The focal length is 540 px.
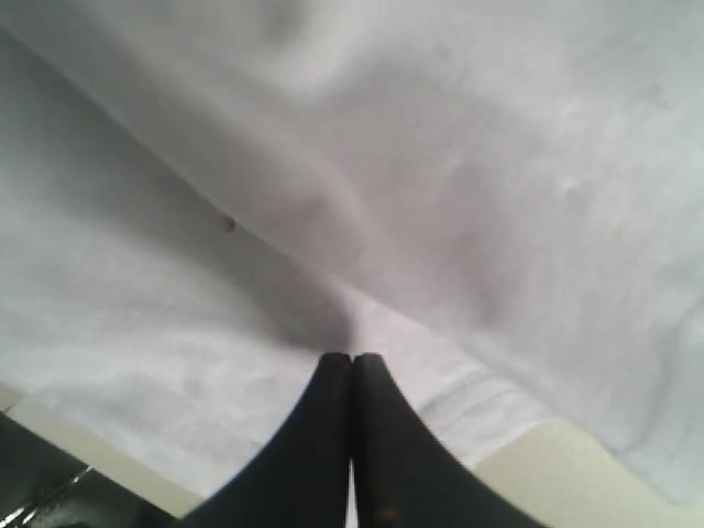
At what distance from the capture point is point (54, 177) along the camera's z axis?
4.42 inches

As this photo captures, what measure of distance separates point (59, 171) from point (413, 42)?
0.075 m

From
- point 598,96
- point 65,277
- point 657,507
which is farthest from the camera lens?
point 657,507

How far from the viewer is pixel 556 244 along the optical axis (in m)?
0.116

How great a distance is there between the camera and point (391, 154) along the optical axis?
0.107 meters

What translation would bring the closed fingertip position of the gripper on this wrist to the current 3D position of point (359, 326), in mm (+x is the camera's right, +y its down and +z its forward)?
(3, -12, 11)

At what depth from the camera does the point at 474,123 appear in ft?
0.336

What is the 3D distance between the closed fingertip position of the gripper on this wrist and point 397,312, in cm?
2.1

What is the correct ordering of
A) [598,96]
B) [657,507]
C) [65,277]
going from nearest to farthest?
[598,96], [65,277], [657,507]

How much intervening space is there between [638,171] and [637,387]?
0.203ft

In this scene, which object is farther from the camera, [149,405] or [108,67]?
[149,405]

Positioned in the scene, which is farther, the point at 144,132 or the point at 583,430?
the point at 583,430

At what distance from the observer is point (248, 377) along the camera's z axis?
14.2 cm

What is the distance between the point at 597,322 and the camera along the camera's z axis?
0.417 feet

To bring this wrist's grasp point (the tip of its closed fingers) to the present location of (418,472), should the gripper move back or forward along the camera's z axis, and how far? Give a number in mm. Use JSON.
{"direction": "back", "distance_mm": 47}

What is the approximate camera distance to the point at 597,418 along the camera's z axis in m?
0.145

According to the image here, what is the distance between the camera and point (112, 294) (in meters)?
0.129

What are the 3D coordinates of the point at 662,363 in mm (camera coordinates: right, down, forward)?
(76, 29, 133)

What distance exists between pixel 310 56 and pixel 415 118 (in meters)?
0.022

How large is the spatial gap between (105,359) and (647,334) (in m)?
0.134

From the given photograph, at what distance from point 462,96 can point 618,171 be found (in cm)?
3.5

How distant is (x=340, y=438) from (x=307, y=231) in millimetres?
48

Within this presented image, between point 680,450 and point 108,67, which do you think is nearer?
point 108,67

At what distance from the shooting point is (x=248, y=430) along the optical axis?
6.06 inches

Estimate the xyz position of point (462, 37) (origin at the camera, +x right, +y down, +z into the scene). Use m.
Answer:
(0.019, -0.035, 0.094)

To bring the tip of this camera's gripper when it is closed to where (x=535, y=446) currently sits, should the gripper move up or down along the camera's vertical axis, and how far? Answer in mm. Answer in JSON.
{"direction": "down", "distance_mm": 25}

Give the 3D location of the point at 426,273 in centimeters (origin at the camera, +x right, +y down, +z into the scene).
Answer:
(1.7, 0.7, 12.2)
